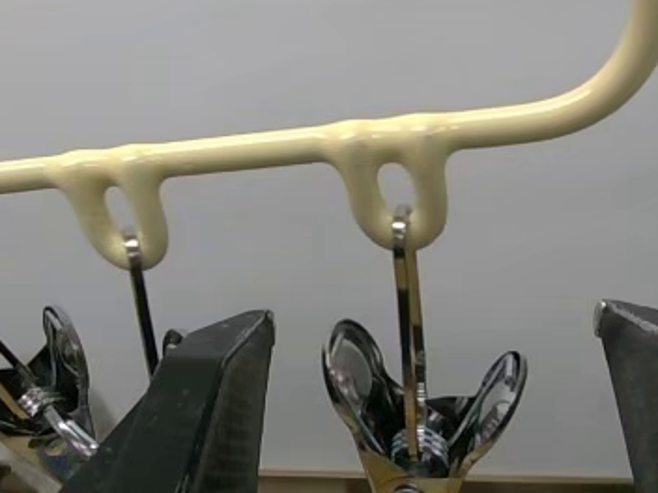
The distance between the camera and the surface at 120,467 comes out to 69 millimetres.
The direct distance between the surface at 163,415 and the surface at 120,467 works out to 7 millimetres.
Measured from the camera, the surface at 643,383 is 90 millimetres away.
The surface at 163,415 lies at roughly 75 millimetres from the camera.
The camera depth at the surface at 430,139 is 133 millimetres.
